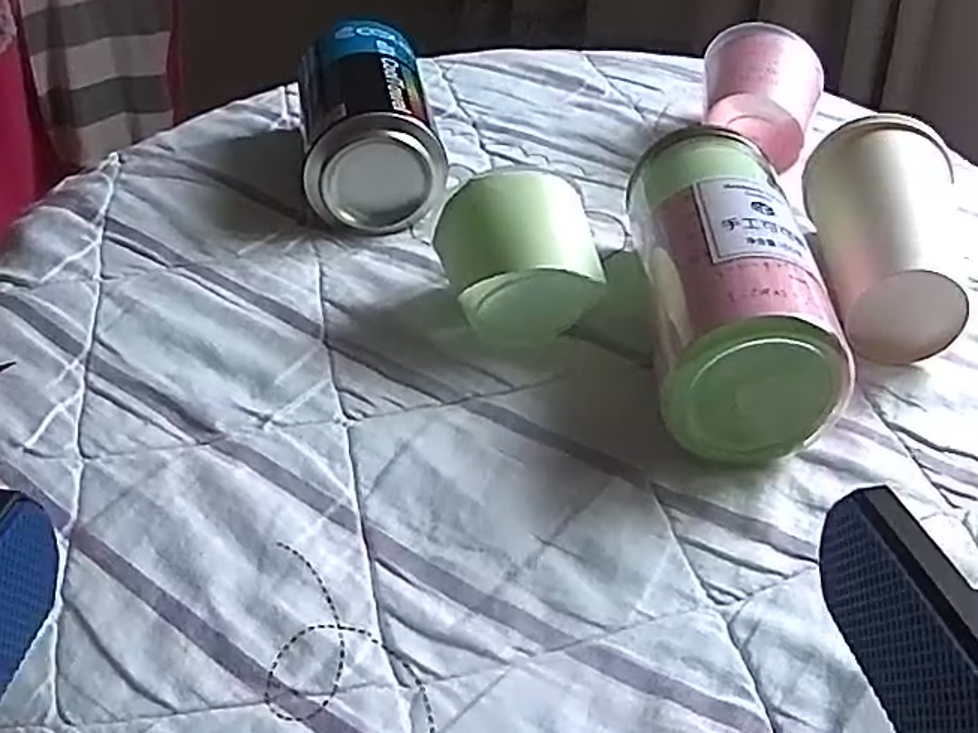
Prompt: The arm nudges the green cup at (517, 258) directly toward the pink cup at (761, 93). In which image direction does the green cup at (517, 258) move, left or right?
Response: right

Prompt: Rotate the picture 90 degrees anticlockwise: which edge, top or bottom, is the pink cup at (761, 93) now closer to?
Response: top

